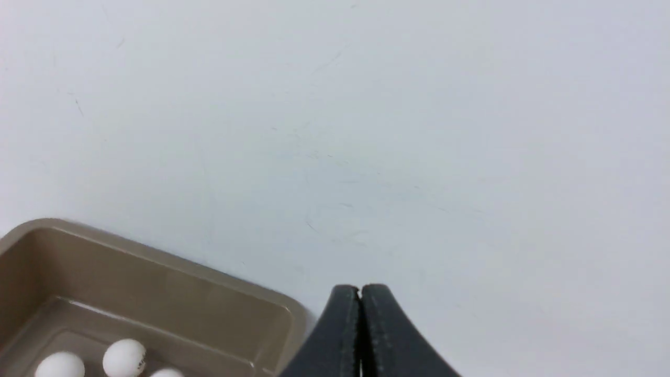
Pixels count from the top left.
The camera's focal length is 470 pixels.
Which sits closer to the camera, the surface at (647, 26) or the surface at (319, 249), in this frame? the surface at (647, 26)
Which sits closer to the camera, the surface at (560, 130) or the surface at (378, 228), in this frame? the surface at (560, 130)
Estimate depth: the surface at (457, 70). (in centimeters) ~30.7 cm
